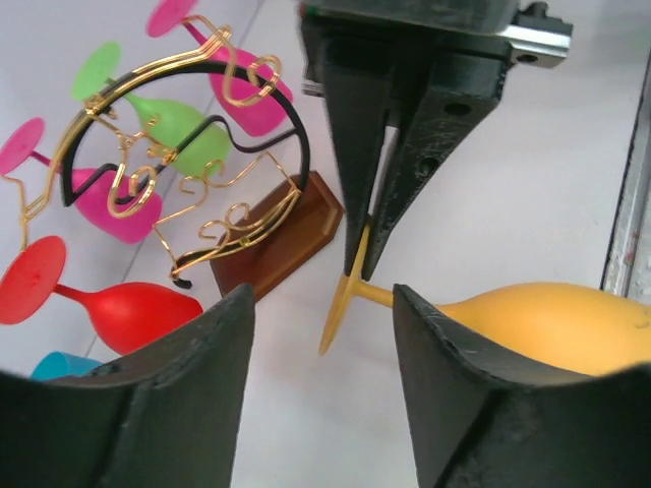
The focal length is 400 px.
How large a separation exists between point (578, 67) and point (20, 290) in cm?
59.0

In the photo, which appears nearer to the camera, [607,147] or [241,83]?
[607,147]

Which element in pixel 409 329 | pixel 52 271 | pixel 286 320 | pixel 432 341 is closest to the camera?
pixel 432 341

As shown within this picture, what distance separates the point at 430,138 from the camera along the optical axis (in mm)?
134

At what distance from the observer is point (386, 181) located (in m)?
0.159

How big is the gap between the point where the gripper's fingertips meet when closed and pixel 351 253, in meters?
0.043

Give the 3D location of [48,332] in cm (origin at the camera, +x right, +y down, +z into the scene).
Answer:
(-47.6, 15.0, 66.4)

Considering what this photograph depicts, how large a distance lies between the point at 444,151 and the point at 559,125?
370mm

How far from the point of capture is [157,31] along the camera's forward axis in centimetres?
40.1

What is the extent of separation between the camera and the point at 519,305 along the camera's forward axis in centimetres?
17.9

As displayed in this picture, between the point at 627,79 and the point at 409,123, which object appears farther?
the point at 627,79

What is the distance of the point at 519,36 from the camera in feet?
0.365

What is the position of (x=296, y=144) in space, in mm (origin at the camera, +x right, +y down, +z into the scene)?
(-51, -158, 627)

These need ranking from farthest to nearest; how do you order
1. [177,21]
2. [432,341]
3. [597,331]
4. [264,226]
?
[264,226]
[177,21]
[597,331]
[432,341]

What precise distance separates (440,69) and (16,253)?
2.361 ft

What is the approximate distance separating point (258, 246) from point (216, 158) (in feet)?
0.448

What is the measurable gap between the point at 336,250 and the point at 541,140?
0.880 feet

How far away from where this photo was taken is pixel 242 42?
0.847m

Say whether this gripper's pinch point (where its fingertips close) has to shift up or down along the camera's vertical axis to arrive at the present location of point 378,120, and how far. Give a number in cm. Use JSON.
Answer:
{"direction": "up", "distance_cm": 6.0}

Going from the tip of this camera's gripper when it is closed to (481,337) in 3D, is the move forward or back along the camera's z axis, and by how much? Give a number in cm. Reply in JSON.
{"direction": "back", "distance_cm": 5.7}

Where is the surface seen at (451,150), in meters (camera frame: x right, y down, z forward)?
(0.043, -0.033, 0.139)

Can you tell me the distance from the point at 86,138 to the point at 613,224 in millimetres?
758

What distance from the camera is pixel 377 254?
0.190m

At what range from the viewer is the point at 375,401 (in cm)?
41.4

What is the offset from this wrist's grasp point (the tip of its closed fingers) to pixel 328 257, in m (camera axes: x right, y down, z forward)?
(0.002, -0.002, 0.366)

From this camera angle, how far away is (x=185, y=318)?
409 millimetres

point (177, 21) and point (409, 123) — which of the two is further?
point (177, 21)
